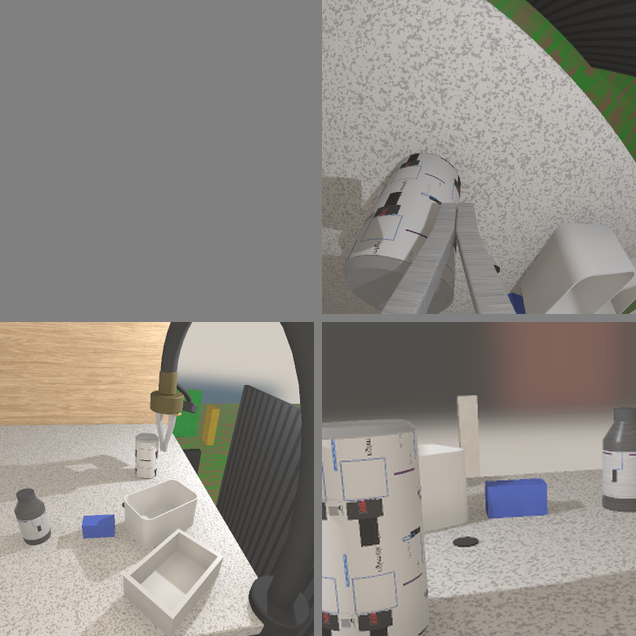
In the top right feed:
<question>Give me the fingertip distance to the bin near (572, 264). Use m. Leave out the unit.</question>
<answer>0.150</answer>
